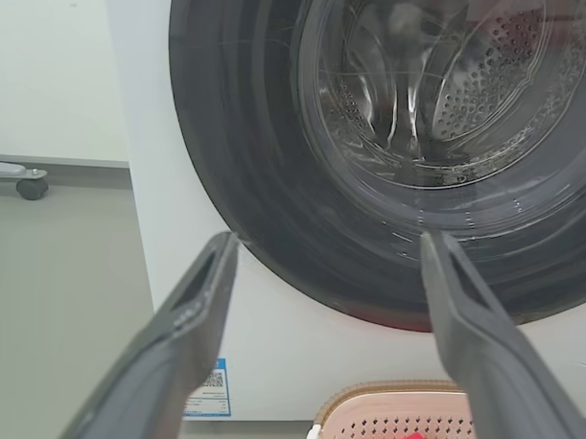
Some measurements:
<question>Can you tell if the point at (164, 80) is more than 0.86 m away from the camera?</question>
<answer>No.</answer>
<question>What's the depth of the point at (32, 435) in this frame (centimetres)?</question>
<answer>Roughly 61 cm.</answer>
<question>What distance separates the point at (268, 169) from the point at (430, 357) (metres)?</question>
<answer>Roughly 0.30 m.</answer>
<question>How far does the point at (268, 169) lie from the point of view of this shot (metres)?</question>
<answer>Roughly 0.43 m.</answer>
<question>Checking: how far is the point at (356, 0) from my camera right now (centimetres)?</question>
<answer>Roughly 37 cm.</answer>
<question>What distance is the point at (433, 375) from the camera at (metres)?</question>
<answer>Roughly 0.55 m.</answer>
